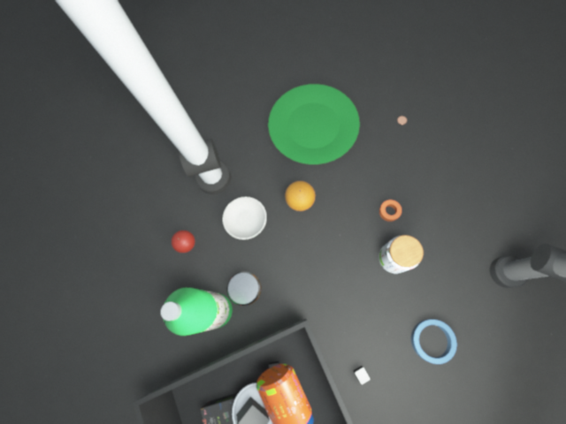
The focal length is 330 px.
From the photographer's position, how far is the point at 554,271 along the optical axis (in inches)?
25.85

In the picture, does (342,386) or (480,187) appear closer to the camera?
(342,386)

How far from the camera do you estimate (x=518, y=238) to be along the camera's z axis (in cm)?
87.1

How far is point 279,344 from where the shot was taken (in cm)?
82.8

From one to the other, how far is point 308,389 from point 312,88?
0.836m

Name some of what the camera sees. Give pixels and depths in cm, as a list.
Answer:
- plate (314, 124): 99.5 cm
- jar (401, 254): 76.5 cm
- bowl (244, 218): 92.4 cm

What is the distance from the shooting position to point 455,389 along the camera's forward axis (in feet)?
2.565

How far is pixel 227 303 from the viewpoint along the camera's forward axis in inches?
32.50

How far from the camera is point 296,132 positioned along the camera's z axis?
991 millimetres

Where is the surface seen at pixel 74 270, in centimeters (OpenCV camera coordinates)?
(-57.3, 16.2, 91.3)

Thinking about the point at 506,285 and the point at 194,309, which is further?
the point at 506,285

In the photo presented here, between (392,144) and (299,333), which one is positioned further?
(392,144)

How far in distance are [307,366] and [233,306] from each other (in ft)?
0.772

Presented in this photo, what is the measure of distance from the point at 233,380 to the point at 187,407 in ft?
0.410

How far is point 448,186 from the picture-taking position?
92.2cm

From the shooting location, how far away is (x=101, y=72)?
1.097 meters

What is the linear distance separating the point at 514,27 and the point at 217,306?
122.9 centimetres

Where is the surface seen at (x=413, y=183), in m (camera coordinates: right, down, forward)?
(0.366, -0.081, 0.930)
